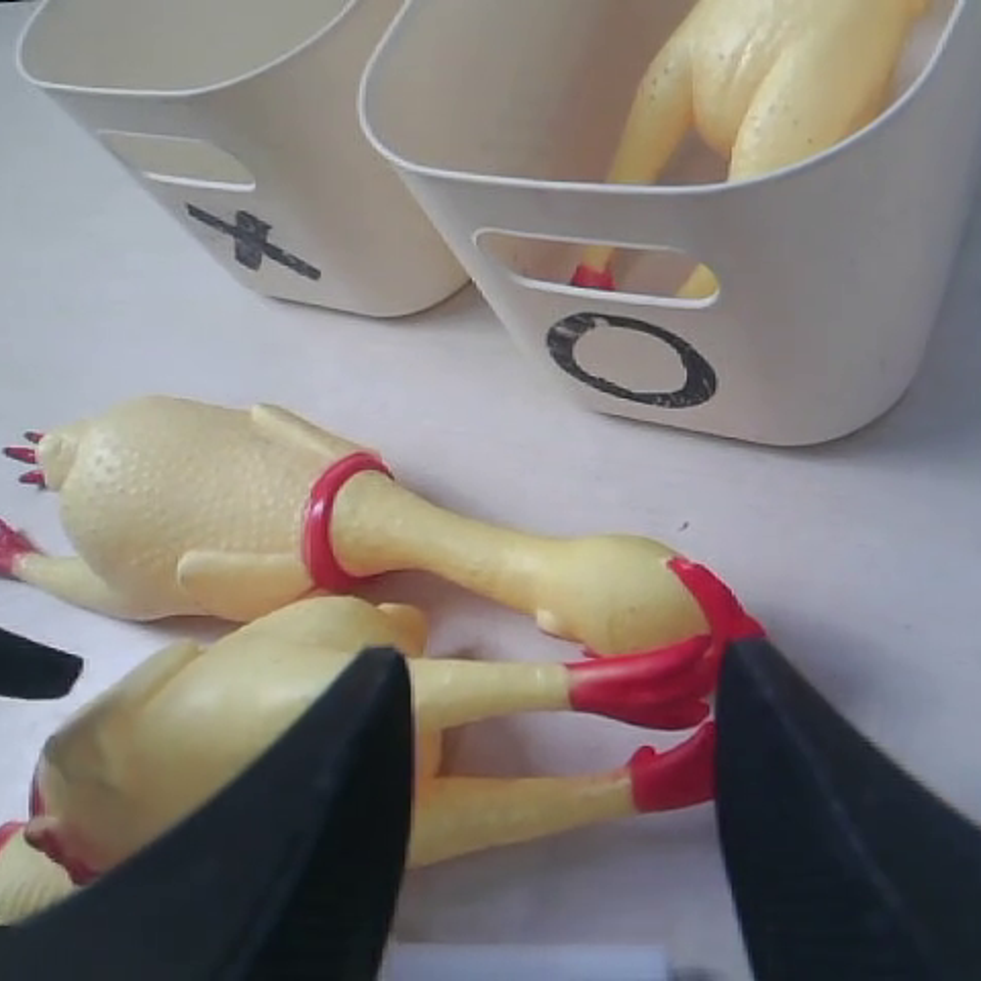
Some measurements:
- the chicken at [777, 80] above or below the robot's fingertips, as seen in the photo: above
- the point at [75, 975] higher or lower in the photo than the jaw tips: lower
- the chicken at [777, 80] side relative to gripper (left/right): right
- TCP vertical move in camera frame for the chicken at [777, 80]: up
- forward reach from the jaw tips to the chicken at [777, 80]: 26 centimeters
